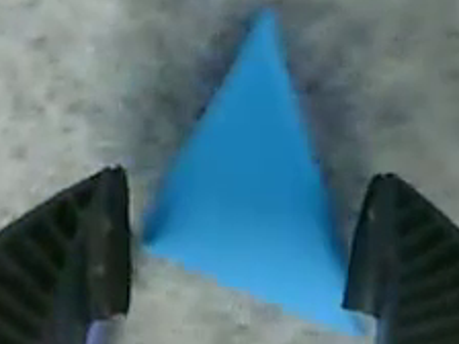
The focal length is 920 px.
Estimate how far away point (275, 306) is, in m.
0.135
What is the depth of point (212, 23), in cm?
12.0
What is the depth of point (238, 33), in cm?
12.0
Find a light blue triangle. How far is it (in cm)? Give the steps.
Position in the image: (246, 170)
Endpoints: (150, 212), (319, 169)
Span in the image = √((319 − 150)² + (212 − 169)²) = 174 px
Physical span ≈ 2.3 cm
Distance = focal length × physical span ÷ span in the image = 920 × 2.3 ÷ 174 = 12.2 cm
